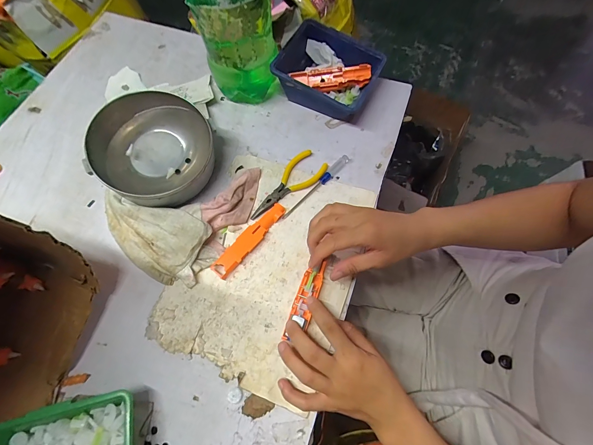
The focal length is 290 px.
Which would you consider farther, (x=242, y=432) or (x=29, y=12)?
(x=29, y=12)

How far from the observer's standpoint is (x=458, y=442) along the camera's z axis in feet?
1.229

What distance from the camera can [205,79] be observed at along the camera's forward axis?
0.471 meters

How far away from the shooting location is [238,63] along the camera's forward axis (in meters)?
0.393

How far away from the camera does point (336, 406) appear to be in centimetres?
29.3

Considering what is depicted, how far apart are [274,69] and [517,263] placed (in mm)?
437

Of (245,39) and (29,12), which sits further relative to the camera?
(29,12)

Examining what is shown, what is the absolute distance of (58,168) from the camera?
426 mm

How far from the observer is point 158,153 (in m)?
0.390

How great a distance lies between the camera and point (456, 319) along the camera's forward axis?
1.315 ft

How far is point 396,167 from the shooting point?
92.2 cm

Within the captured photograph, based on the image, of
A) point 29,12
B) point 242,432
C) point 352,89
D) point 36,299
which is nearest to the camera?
point 242,432

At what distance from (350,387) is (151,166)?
0.354 meters

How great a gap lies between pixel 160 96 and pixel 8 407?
38.4 cm

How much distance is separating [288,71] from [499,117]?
113.9 cm

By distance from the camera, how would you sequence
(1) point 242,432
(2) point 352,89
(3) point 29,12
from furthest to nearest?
(3) point 29,12, (2) point 352,89, (1) point 242,432

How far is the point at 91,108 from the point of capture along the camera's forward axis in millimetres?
460

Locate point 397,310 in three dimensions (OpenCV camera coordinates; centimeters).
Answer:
(16.4, 14.2, 47.7)

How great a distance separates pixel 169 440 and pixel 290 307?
0.584 feet

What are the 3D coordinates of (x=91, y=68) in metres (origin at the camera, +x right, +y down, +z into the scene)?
(-0.346, -0.259, 0.494)

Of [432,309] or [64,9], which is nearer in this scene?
[432,309]

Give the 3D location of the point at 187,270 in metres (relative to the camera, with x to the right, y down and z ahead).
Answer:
(-0.133, 0.058, 0.356)

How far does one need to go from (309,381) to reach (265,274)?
0.129 meters
